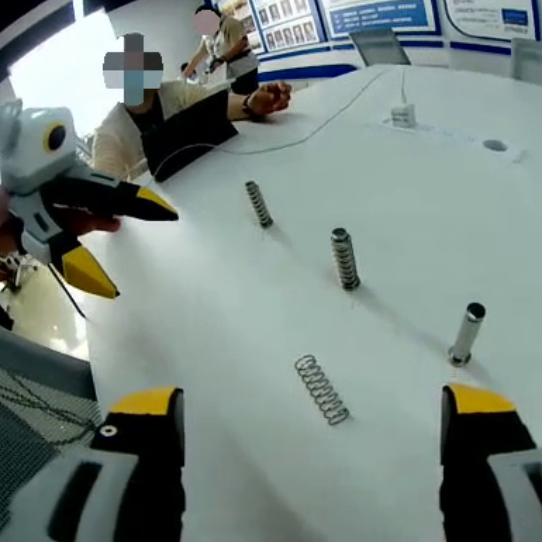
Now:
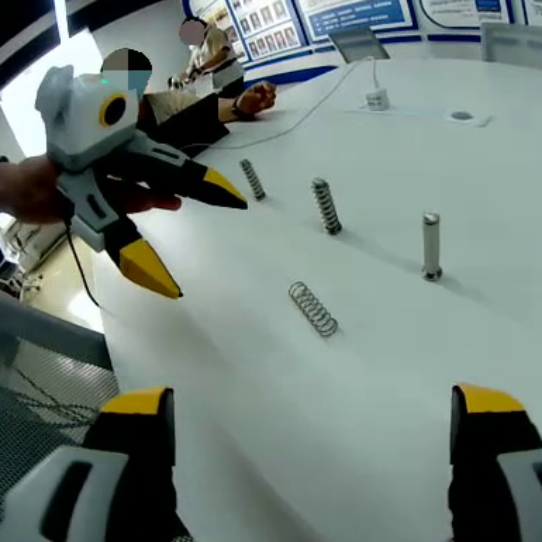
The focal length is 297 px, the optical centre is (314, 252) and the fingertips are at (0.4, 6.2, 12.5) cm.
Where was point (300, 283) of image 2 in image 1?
[309, 357]
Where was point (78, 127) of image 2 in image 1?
[25, 153]
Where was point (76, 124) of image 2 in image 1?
[24, 150]
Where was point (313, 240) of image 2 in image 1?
[325, 293]
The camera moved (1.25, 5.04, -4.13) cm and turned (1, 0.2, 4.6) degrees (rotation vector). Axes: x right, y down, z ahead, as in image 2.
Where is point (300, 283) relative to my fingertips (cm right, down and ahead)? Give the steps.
Match in image 1: (309, 357)
Lens distortion: small
With the camera's turn undone = (309, 357) rotated by (-1, -0.2, -4.6) degrees = (317, 363)
Parallax in y = 363 - 283 = 80 px
Pixels from centre = 363 - 252 = 111 px
Depth = (focal length * move down - pixels from centre * move ahead) / parallax = (297 * 5.04 - 111 * (-4.13)) / 80 = (1496.88 - (-458.43)) / 80 = 1955.31 / 80 = 24.4 cm
Right of the camera = (x - centre x) * depth / focal length = (300 - 314) * 24.4 / 297 = -1.2 cm
Down from the camera = (y - centre y) * depth / focal length = (283 - 252) * 24.4 / 297 = 2.5 cm
Offset = (right, down, depth) - fingertips = (-1.2, 2.5, 24.4) - (0.4, 6.2, 12.5) = (-1.6, -3.7, 11.9) cm
Between the fingers? no
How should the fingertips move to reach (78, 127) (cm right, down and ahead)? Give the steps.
Match in image 1: (25, 153)
Lens distortion: too large to triangulate
Depth ~ 13.9 cm
Right of the camera ~ -15.9 cm
Down from the camera ~ -8.4 cm
Offset = (right, down, depth) - fingertips = (-15.9, -8.4, 13.9) - (0.4, 6.2, 12.5) = (-16.3, -14.6, 1.4) cm
Between the fingers? no
